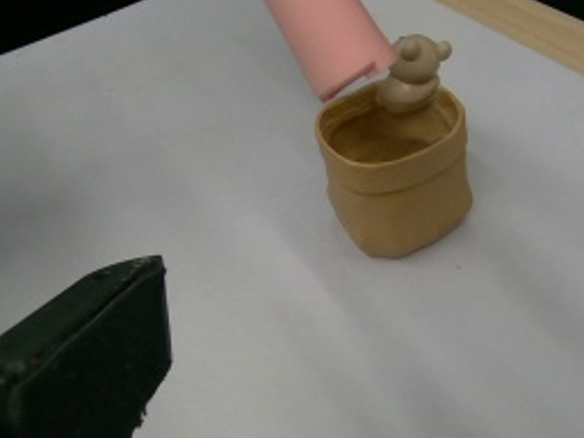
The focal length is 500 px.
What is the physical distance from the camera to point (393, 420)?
228 millimetres

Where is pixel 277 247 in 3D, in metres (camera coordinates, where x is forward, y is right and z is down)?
(0.310, -0.008, 0.018)

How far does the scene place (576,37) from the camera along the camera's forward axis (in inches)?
16.40

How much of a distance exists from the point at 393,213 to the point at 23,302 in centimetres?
23.3

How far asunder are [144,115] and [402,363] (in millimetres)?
299

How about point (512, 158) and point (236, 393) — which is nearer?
point (236, 393)

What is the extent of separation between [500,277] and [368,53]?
5.50 inches

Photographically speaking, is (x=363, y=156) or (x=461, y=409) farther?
(x=363, y=156)

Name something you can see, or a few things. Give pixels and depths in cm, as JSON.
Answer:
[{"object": "small tan pot", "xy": [395, 172], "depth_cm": 23.5}]

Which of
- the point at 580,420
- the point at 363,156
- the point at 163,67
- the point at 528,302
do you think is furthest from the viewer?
the point at 163,67

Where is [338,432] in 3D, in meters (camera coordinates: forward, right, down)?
(0.231, 0.022, 0.101)

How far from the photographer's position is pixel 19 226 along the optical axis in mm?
371

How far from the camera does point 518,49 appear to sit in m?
0.386

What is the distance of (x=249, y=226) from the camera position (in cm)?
32.6

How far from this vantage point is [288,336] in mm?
270

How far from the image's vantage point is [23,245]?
358 mm

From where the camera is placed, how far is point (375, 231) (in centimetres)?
26.9

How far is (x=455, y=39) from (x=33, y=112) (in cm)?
36.7
